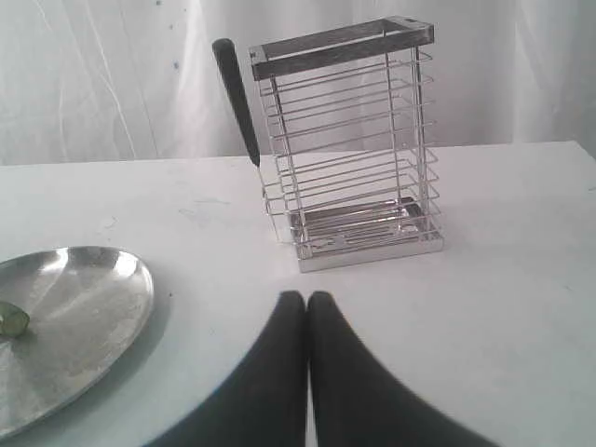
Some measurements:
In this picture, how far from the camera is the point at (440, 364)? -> roughly 0.36 meters
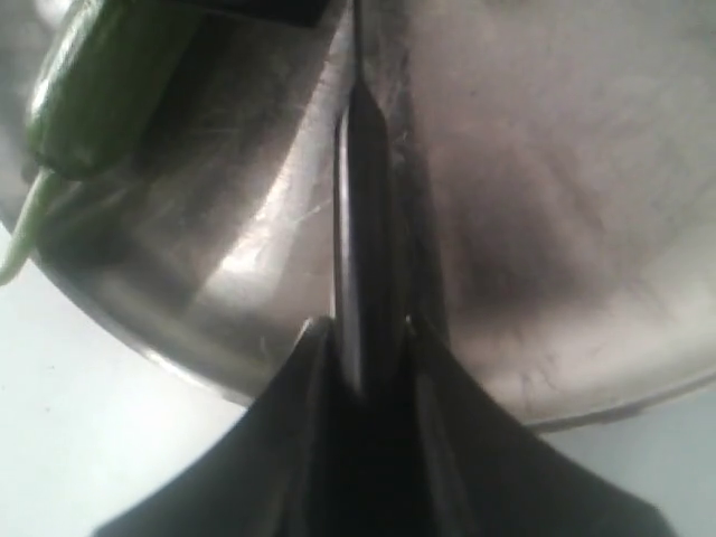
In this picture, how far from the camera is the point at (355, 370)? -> roughly 0.10 meters
